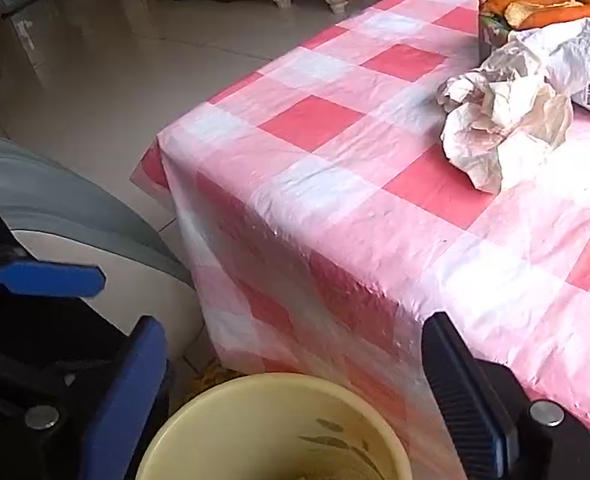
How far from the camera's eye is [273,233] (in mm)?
260

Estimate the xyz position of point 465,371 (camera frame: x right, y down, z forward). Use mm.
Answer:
(36, 28, 91)

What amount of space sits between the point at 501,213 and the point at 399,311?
0.256 ft

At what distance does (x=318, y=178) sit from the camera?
0.27 m

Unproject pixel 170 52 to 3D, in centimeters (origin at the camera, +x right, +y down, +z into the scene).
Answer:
(-50.1, -74.3, 171.5)

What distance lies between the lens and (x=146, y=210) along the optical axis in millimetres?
1019

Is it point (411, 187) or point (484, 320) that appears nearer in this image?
point (484, 320)

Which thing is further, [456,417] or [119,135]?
[119,135]

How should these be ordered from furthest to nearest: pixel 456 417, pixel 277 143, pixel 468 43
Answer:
pixel 468 43
pixel 277 143
pixel 456 417

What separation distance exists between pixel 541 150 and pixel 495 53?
7.8 centimetres

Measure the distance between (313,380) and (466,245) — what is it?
8.05 inches

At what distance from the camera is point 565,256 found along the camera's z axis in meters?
0.20

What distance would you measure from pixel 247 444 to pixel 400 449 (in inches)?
6.86

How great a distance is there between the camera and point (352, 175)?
0.884 ft

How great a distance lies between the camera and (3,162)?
54.1 cm

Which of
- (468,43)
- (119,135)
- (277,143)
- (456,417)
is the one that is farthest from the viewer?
(119,135)

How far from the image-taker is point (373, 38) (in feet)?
1.31

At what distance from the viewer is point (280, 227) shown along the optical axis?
25.5 centimetres

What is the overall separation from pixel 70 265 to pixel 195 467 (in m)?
0.25

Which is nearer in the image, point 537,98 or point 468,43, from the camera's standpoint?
point 537,98

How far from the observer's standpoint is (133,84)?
5.188 ft

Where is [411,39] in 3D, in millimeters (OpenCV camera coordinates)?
(107, -181, 387)

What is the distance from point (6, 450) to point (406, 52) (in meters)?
0.39
